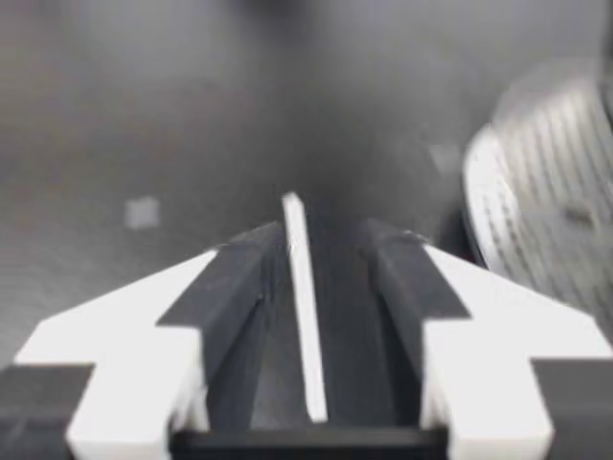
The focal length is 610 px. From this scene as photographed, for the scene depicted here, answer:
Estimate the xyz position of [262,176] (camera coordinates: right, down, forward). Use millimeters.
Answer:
(-27, -41, 404)

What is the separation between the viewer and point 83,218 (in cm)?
39.7

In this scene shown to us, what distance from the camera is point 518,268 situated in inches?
12.63

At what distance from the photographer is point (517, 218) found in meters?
0.336

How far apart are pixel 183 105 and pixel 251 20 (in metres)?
0.104

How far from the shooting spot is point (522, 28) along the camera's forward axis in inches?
17.75

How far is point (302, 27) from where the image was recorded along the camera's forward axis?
0.490 m

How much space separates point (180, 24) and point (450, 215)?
290mm

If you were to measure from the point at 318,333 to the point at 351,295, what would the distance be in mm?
30

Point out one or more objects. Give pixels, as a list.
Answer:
- strip (305, 307)

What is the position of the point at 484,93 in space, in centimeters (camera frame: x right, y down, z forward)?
(12.5, -10.1, 42.2)

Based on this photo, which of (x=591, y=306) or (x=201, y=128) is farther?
(x=201, y=128)

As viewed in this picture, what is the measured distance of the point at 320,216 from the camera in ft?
1.258

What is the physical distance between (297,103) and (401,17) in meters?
0.117

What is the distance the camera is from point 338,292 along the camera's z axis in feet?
1.149

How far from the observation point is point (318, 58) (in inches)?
18.39
